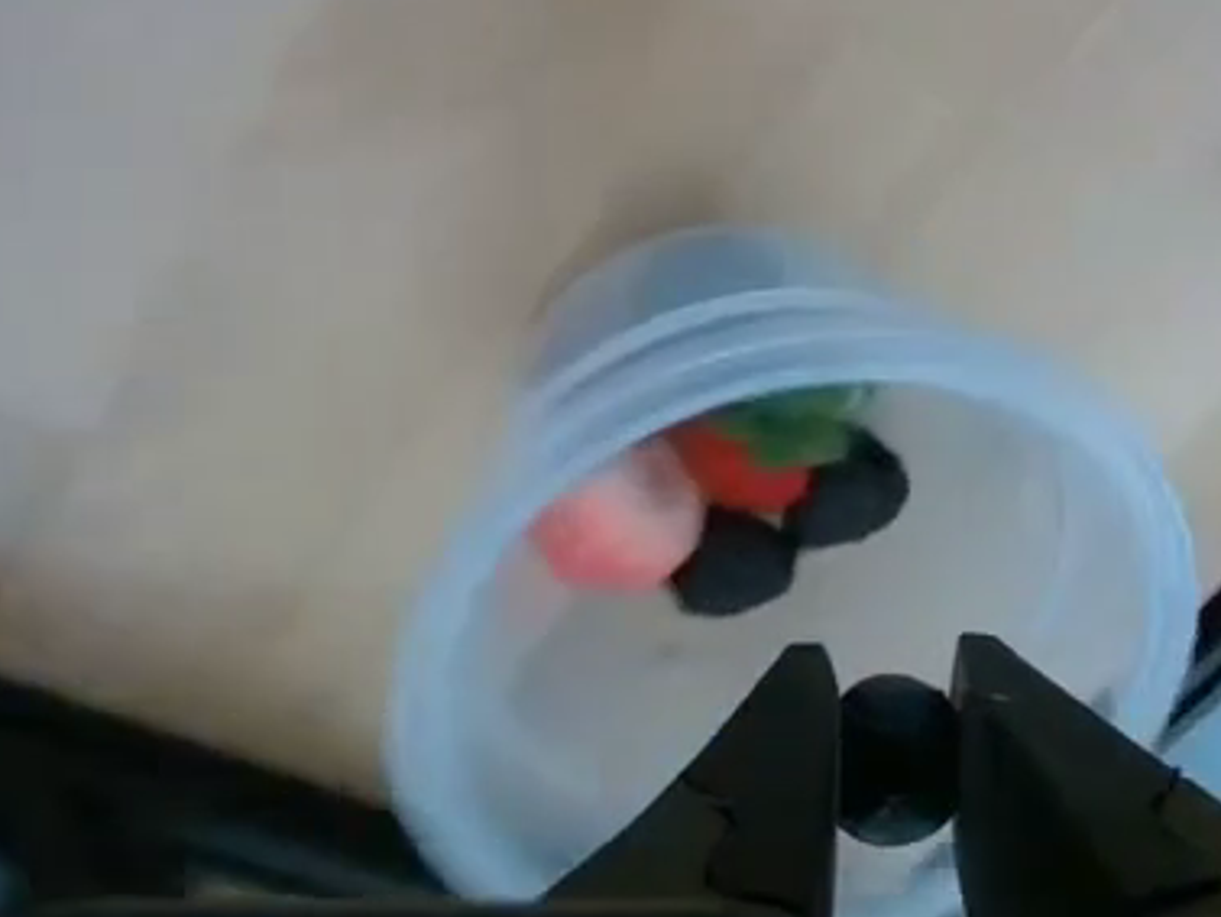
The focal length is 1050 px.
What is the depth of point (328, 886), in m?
0.227
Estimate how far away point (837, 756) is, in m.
0.085
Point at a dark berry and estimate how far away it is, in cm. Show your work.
Pixel: (892, 766)
Edge pixels: (898, 675), (898, 844)
Apparent size = 844 - 675 = 169 px
Physical size ≈ 1.5 cm
Depth = focal length · physical size / apparent size = 1050 · 1.5 / 169 = 9.3 cm
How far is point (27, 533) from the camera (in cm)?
19.1
